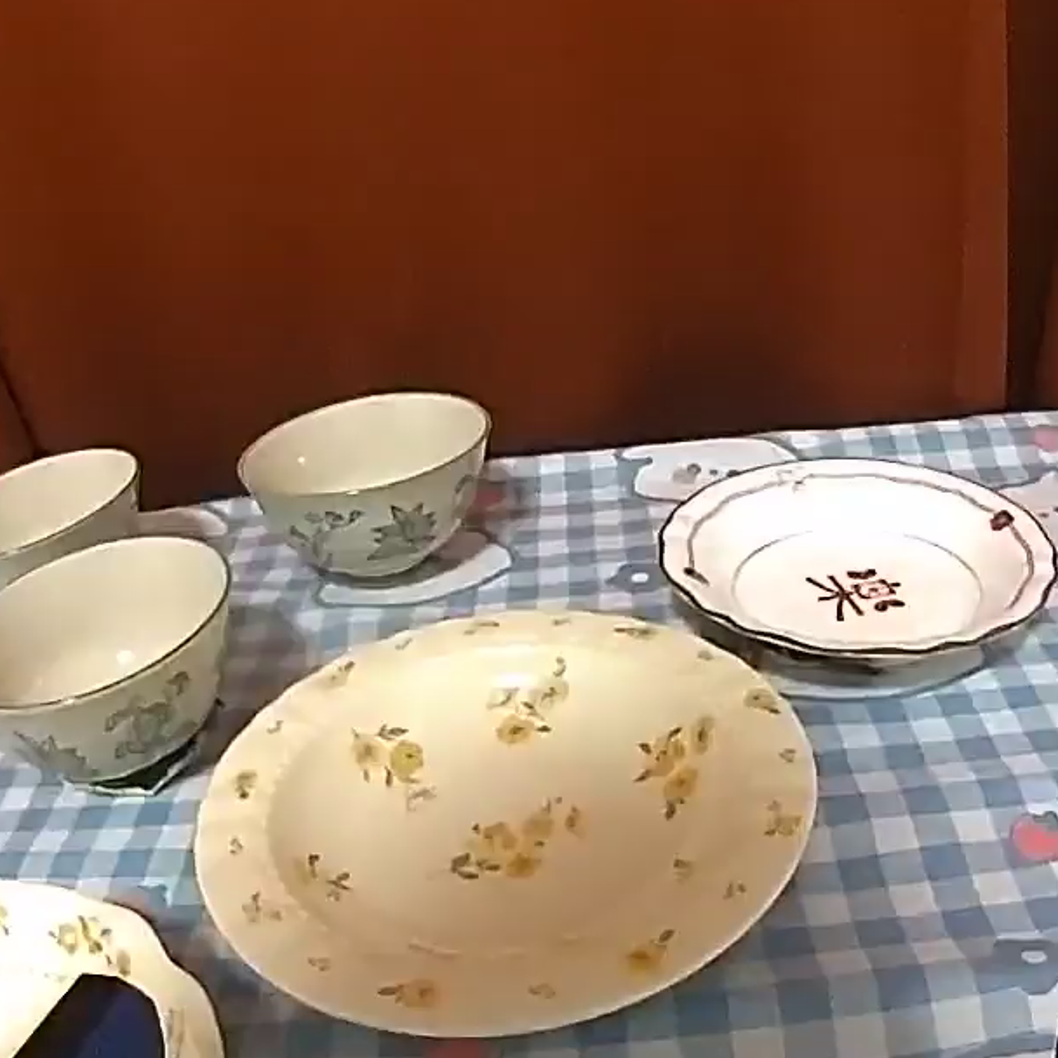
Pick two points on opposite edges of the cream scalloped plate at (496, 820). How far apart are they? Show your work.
Real span ≈ 20.0 cm
Edge pixels: (196, 837), (813, 812)
Span in pixels = √((813 - 196)² + (837 - 812)²) = 618 px
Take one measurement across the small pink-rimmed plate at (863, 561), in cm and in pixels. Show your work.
Real span ≈ 17.3 cm
Edge pixels: (664, 525), (1048, 591)
Span in pixels = √((1048 - 664)² + (591 - 525)²) = 390 px
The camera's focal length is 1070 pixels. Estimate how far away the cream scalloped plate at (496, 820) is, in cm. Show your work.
Distance from the camera = focal length · real span / span in pixels = 1070 · 20.0 / 618 = 34.6 cm
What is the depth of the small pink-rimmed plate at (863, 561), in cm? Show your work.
Distance from the camera = focal length · real span / span in pixels = 1070 · 17.3 / 390 = 47.5 cm
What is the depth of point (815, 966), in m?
0.31
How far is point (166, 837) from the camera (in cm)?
38.5
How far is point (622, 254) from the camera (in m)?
0.56
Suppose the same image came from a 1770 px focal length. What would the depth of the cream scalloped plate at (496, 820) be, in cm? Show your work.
Distance from the camera = focal length · real span / span in pixels = 1770 · 20.0 / 618 = 57.3 cm
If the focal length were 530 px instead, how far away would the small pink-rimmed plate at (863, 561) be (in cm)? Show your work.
Distance from the camera = focal length · real span / span in pixels = 530 · 17.3 / 390 = 23.5 cm
